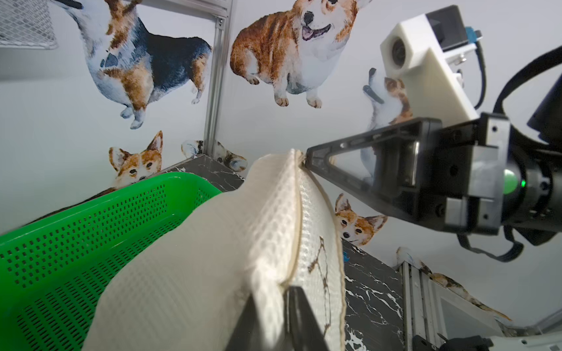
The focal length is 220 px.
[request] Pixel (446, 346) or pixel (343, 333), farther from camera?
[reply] pixel (446, 346)
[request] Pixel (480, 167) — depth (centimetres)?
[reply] 13.0 cm
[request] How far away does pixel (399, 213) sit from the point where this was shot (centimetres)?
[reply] 16.0 cm
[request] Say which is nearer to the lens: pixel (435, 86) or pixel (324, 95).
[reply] pixel (435, 86)
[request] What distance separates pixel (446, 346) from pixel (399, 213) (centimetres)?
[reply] 39.2 cm
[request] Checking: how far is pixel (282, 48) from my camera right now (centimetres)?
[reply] 58.7 cm
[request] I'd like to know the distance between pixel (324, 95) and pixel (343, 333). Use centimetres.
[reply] 57.4 cm
